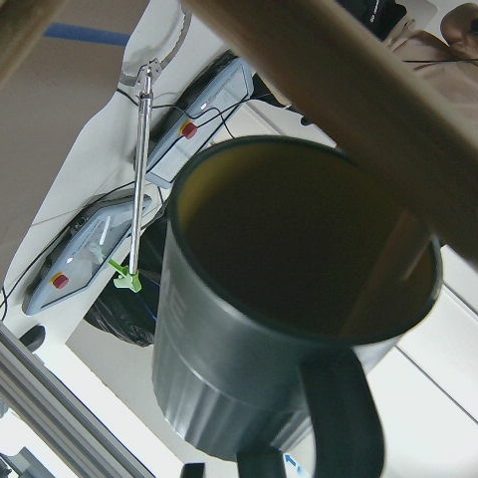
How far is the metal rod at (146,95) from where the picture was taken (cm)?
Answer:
65.4
